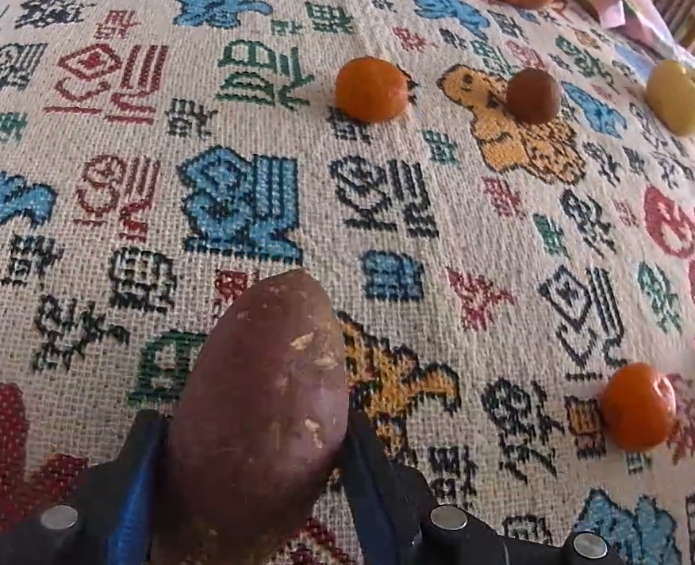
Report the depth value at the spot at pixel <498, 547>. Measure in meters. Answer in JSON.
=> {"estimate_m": 0.07}
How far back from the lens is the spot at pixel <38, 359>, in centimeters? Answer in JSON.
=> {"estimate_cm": 12}
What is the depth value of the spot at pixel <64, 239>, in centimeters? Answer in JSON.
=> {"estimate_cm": 14}
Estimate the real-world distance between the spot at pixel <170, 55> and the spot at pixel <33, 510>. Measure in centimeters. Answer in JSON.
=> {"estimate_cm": 20}
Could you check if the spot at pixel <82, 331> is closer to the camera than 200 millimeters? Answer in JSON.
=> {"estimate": true}
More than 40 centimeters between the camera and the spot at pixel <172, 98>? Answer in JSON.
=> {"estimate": false}
